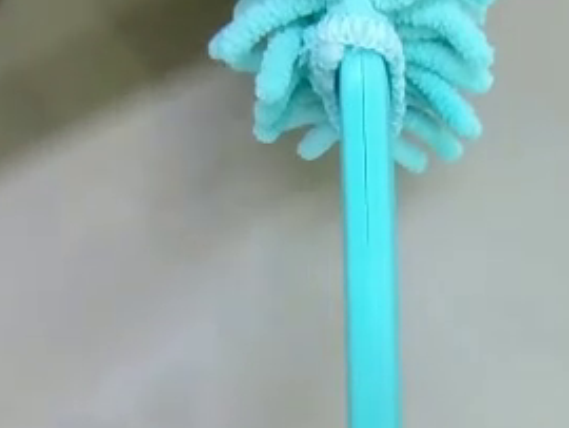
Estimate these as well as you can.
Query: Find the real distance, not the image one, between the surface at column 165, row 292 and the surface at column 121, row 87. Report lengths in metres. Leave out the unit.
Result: 0.079
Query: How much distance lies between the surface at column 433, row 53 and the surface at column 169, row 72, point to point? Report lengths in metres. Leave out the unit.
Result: 0.145
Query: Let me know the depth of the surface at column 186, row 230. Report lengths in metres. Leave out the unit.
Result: 0.267
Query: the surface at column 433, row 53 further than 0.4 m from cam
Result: No.
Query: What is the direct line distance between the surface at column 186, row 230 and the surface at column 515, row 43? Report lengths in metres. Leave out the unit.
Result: 0.145
